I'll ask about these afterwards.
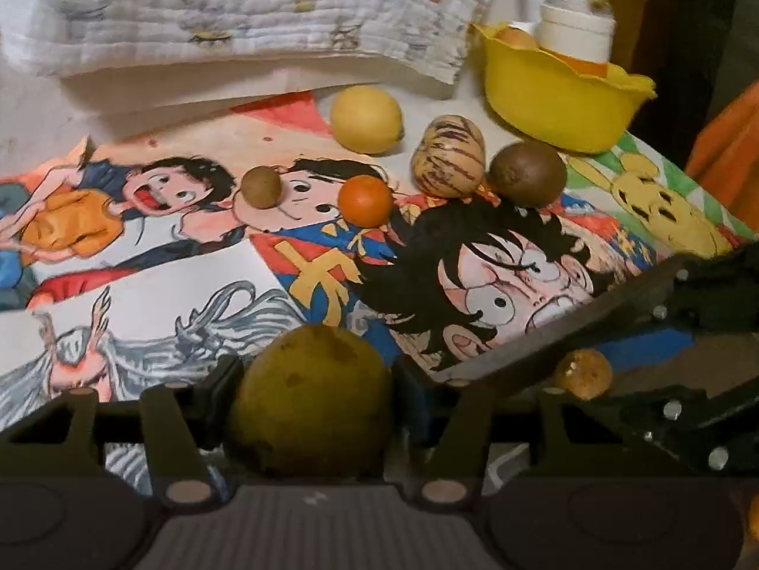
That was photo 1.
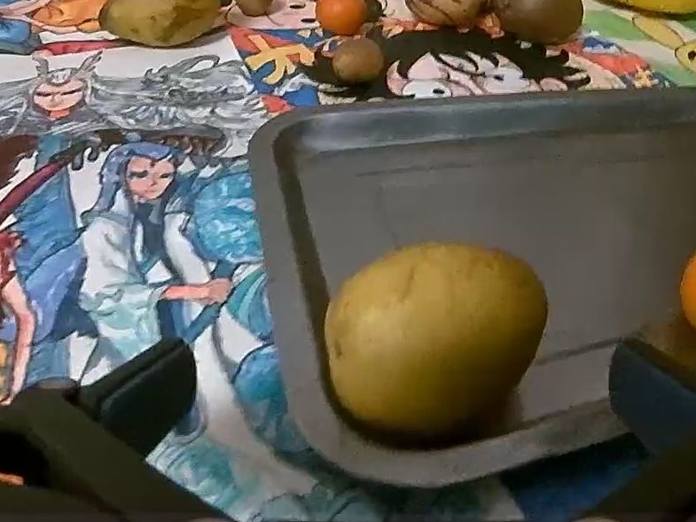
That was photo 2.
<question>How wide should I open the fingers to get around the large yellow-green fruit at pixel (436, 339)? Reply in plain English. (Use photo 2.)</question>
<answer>Best guess: 2.3 inches.</answer>
